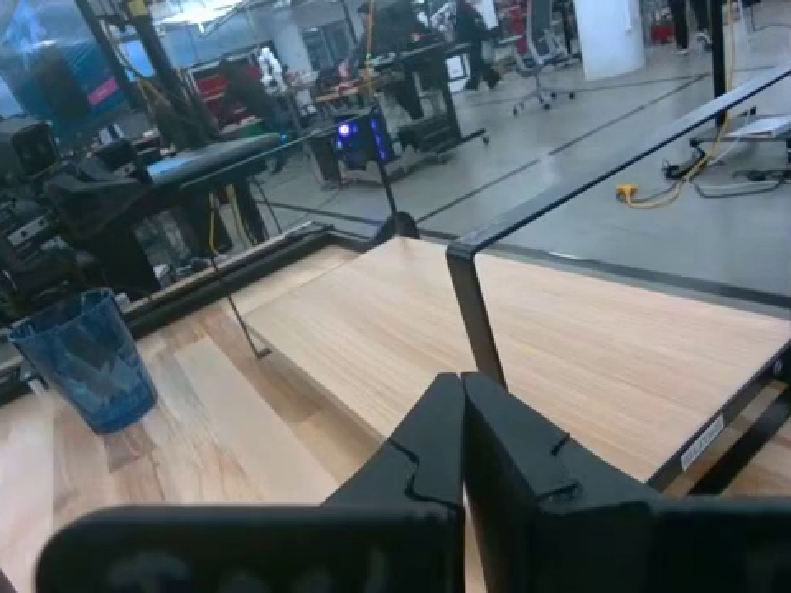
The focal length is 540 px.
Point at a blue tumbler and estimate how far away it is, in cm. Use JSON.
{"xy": [86, 359], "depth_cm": 46.1}
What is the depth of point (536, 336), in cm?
35.5
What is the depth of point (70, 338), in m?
0.45
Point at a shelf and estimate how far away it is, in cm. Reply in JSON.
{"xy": [571, 356], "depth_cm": 32.4}
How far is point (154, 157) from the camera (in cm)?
135.5
